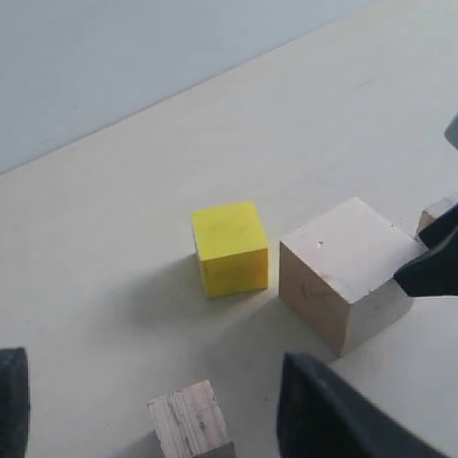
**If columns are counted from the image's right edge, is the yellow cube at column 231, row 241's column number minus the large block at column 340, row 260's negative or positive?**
Positive.

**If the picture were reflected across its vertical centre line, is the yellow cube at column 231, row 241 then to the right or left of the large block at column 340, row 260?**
Right.

